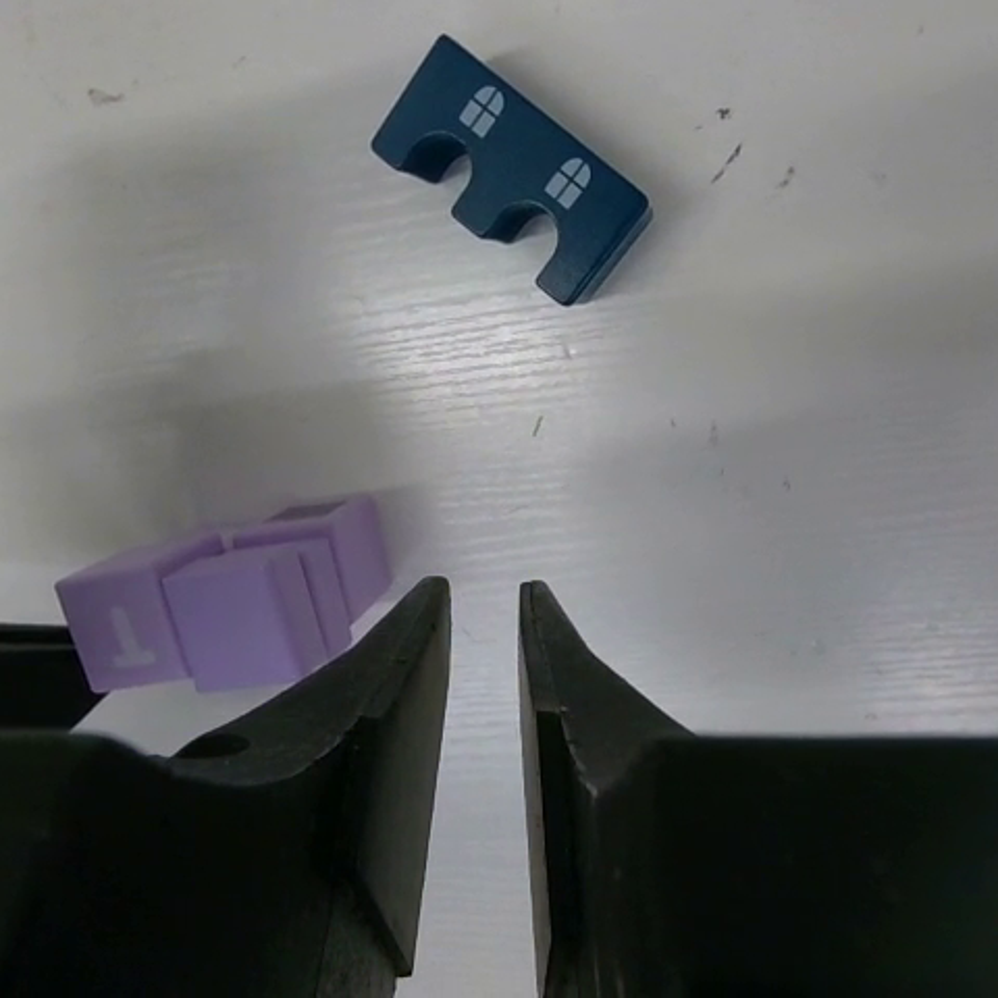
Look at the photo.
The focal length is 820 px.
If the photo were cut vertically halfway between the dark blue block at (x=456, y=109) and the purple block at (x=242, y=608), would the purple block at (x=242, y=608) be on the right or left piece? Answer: left
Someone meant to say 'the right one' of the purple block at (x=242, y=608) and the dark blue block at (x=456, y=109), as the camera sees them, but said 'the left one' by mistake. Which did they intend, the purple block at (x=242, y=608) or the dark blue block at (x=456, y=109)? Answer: the dark blue block
